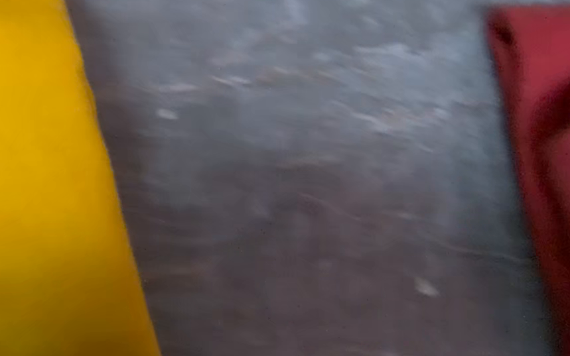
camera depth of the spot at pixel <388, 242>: 150 millimetres.
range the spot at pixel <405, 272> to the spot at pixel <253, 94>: 70 millimetres.
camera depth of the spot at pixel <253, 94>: 138 millimetres.
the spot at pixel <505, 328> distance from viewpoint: 165 millimetres.
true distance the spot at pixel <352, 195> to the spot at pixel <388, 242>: 18 millimetres.
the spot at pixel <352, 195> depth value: 148 millimetres.
